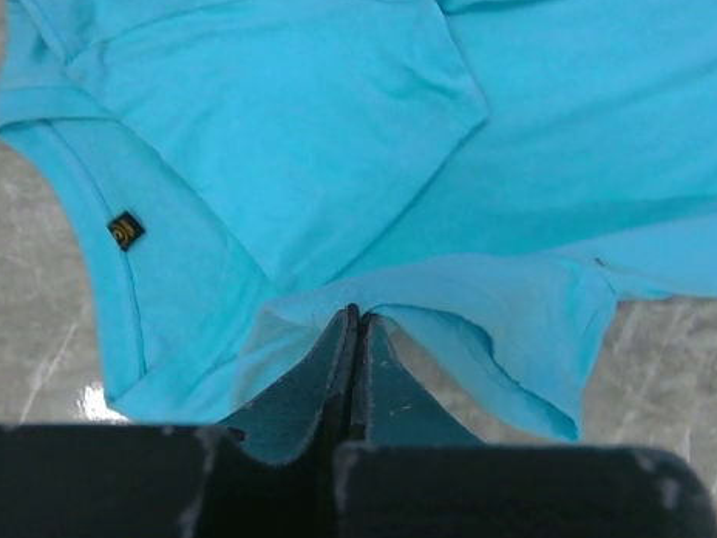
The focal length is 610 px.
3D distance between the spot at pixel (306, 39) and the spot at pixel (215, 149) (cm) = 8.2
3D distance between the spot at pixel (547, 95) and the spot at pixel (475, 186) (cm) = 7.3
3D distance between the spot at pixel (116, 37) and the spot at pixel (133, 313) (cm) = 15.2
depth reading for the spot at pixel (269, 198) (cm) = 34.1
